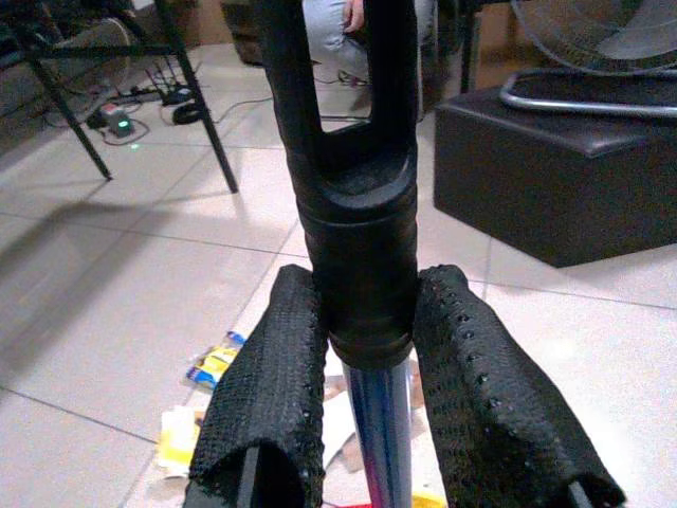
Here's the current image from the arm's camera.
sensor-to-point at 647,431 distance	0.69 m
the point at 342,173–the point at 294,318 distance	0.03 m
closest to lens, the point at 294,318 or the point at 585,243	the point at 294,318
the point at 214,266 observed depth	1.11 m
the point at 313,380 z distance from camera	0.06 m
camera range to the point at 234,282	1.06 m
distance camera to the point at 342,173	0.07 m
